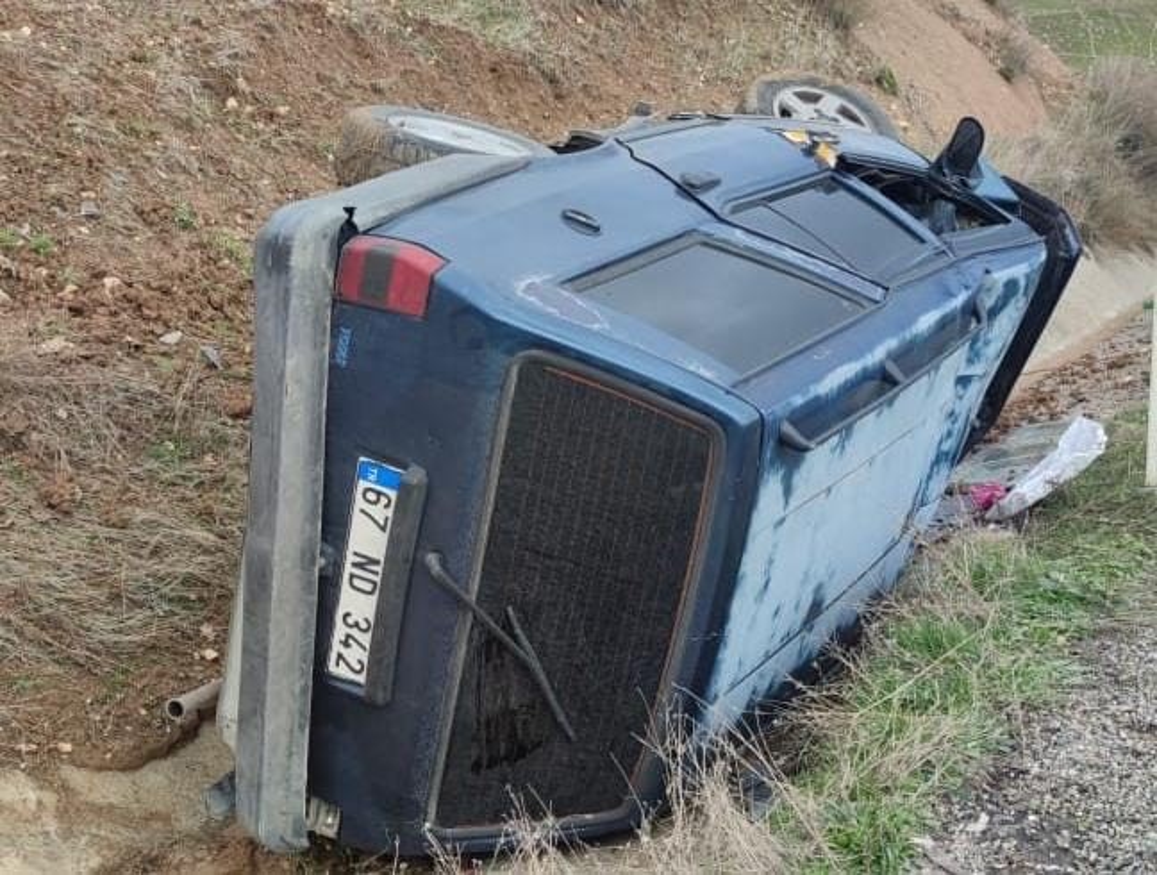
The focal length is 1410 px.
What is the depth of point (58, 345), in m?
5.646
